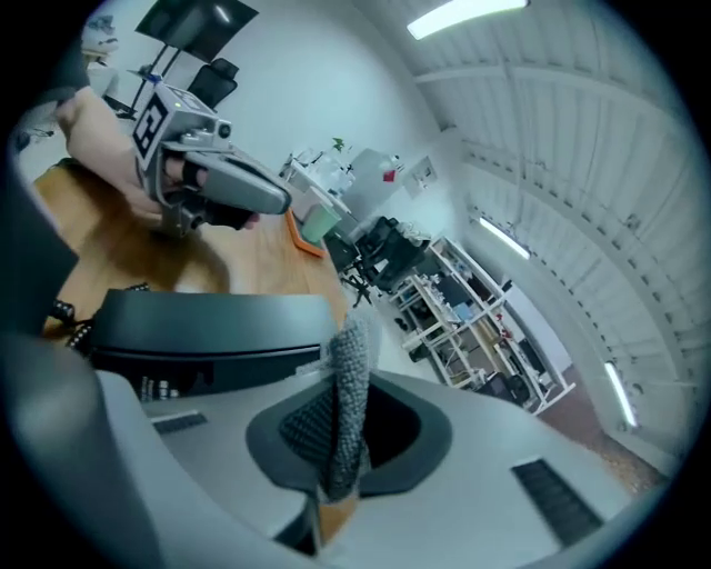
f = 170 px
**how much further back is the surface at (456, 318) compared to the surface at (280, 287)
Use meters.**
2.13 m

**how much further back is the surface at (457, 201) compared to the surface at (424, 297)
Use meters.**
0.47 m

**Quick one: depth of the surface at (459, 286) in meters?**
2.77 m

**Tell me how far into the scene the surface at (411, 213) sits, measured from the camera. Use meters.**
3.06 m

**What's the 3D distance the surface at (380, 233) to the surface at (424, 297) in meters?**
1.31 m

**How much is the distance from the surface at (459, 286) to the surface at (456, 318) in meters?**
0.69 m

**camera to the surface at (380, 233) distance pls
Use meters.**
2.80 m

